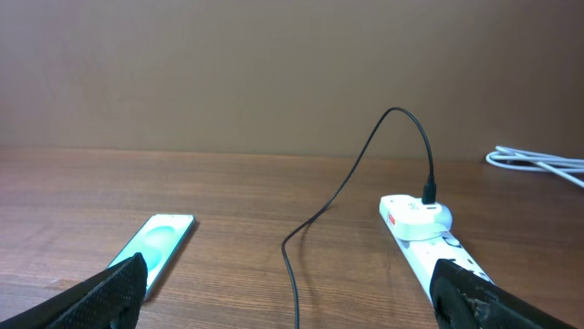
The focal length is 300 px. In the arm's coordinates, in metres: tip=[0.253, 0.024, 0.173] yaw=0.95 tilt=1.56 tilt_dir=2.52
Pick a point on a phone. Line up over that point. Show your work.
Phone: pixel (157, 240)
Where the gripper would land: below the picture
Gap right in the picture ≈ -0.176 m
Gap up in the picture ≈ 0.234 m
Picture right, in the arm's axes = (cos(yaw), sin(yaw)) = (cos(0.95), sin(0.95)) = (0.582, 0.813)
Picture up, in the arm's axes = (-sin(yaw), cos(yaw)) = (-0.813, 0.582)
Move = gap right × picture right + gap up × picture up = -0.176 × (0.582, 0.813) + 0.234 × (-0.813, 0.582) = (-0.293, -0.007) m
Goal = tip + move = (0.253, 0.024) + (-0.293, -0.007) = (-0.040, 0.017) m
Length of the move = √((-0.293)² + (-0.007)²) = 0.293 m
Already lined up (within 0.02 m)? 0.293 ≥ 0.02, so no
